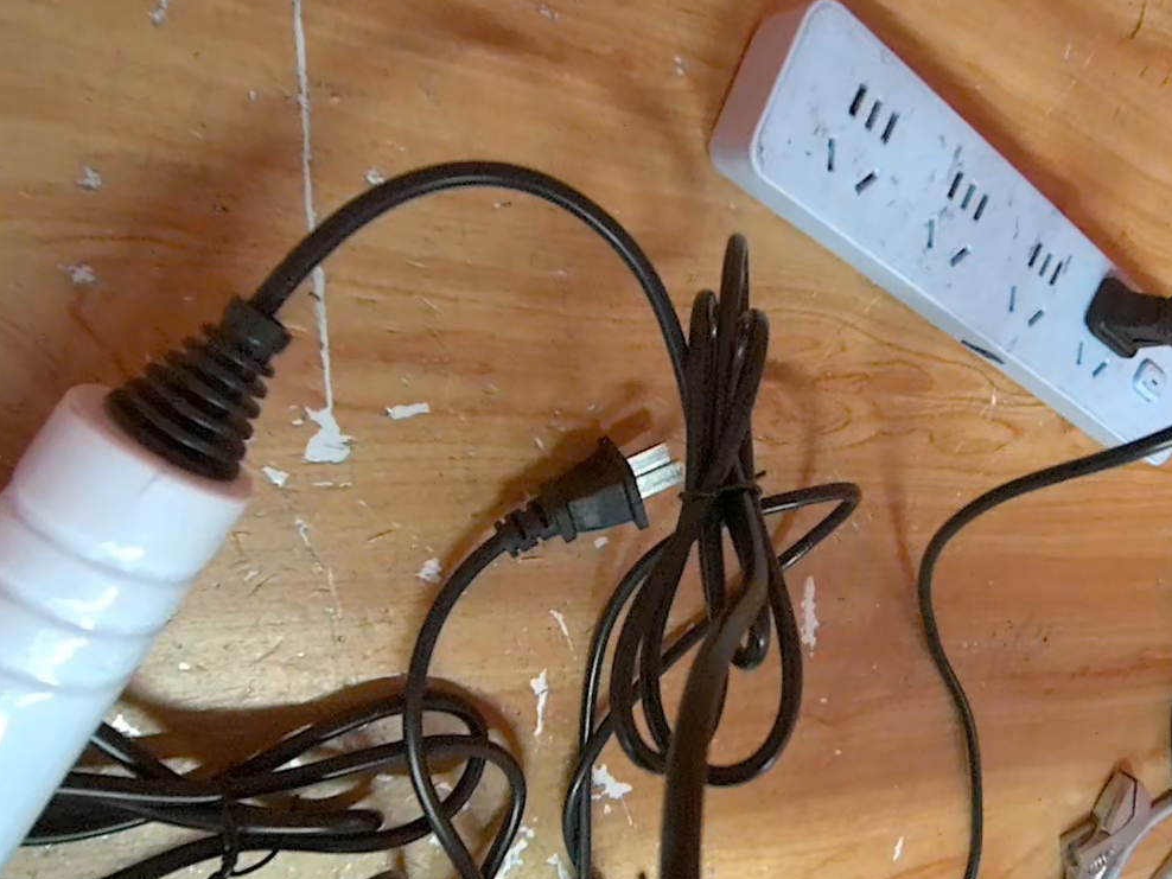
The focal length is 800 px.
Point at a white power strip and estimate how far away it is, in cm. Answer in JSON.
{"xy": [840, 139], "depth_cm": 21.0}
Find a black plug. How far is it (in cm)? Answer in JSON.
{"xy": [1132, 322], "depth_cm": 26.4}
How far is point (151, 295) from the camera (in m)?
0.17
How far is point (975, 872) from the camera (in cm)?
39.3
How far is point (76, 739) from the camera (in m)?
0.15
